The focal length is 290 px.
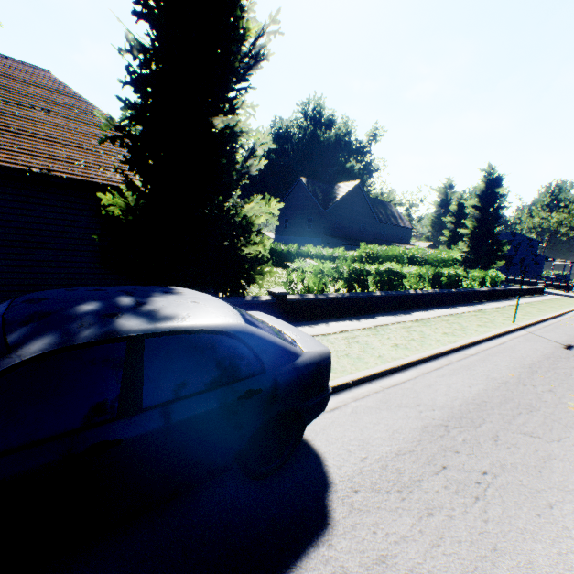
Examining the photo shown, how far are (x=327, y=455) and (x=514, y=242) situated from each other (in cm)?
7988

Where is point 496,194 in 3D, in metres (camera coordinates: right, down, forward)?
(28.68, -12.64, 39.97)

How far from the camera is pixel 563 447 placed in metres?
3.82

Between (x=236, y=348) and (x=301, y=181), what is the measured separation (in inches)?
1526

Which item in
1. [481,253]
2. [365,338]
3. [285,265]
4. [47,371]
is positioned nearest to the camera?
[47,371]

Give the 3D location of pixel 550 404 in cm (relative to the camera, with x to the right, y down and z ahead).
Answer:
(457, 203, 504)

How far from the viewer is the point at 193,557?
6.86ft

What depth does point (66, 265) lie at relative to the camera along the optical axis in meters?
8.40

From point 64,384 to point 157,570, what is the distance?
4.75 feet

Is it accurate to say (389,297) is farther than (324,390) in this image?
Yes

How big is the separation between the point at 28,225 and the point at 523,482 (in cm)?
1109

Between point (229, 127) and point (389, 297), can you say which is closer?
point (229, 127)

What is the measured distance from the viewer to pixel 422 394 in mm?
4977

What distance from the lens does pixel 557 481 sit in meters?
3.18

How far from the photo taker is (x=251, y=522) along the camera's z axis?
7.88 feet

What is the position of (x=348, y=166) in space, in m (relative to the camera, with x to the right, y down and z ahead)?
(9.84, -19.31, 46.91)

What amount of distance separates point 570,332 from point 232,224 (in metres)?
13.5

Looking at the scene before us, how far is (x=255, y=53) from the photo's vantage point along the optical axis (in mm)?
7528

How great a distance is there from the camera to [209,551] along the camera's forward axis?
214 centimetres

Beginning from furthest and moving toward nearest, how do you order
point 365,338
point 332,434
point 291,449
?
point 365,338 > point 332,434 > point 291,449

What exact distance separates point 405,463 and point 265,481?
1.58 meters

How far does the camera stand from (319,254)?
25726 millimetres
